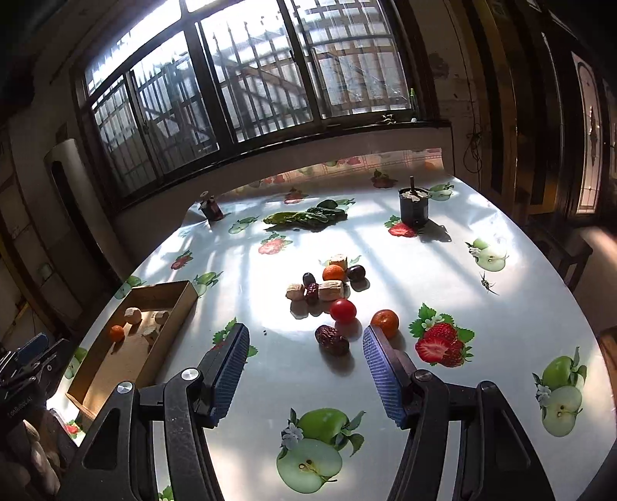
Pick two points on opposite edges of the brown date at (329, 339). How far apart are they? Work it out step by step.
Physical size ≈ 4.4 cm
Edge pixels: (317, 328), (346, 354)
Size in pixels = √((346 − 317)² + (354 − 328)²) = 39 px
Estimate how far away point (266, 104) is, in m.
1.212
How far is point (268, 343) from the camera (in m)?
0.289
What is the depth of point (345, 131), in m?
1.130
